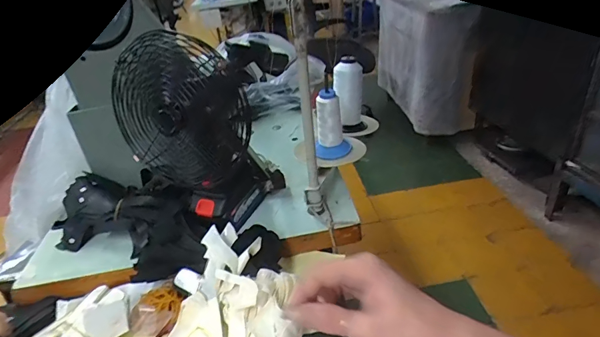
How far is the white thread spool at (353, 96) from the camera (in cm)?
80.9
